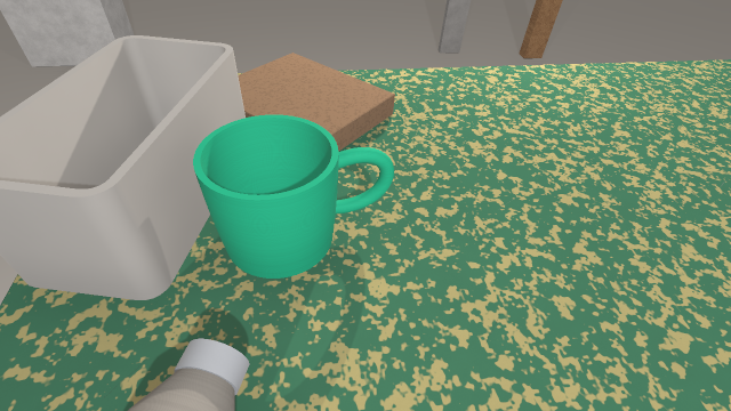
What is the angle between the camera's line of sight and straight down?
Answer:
46°
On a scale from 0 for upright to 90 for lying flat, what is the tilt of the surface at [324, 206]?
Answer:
2°
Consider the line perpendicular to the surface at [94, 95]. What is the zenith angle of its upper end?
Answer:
90°
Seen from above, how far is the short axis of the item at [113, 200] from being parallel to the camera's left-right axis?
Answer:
4°
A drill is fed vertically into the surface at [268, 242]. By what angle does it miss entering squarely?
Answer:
87°
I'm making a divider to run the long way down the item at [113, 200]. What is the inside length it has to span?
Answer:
0.166 m
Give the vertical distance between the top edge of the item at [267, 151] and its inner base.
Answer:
0.066 m
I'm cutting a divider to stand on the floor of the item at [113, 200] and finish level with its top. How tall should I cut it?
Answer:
0.078 m
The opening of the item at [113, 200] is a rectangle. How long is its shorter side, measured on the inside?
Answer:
0.080 m
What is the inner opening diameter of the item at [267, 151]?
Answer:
0.073 m
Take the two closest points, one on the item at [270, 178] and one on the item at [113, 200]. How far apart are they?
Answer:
0.015 m
